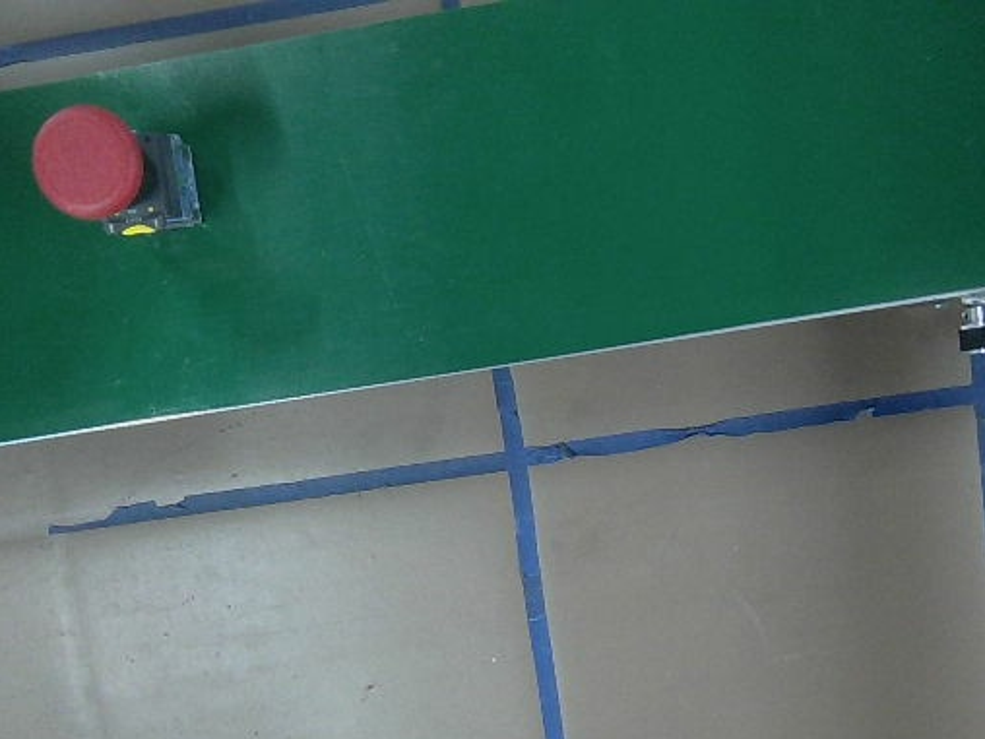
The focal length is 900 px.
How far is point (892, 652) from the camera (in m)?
0.466
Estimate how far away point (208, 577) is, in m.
0.475
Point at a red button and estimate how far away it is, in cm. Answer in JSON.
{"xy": [86, 154], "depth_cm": 34.1}
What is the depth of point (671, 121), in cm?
37.2
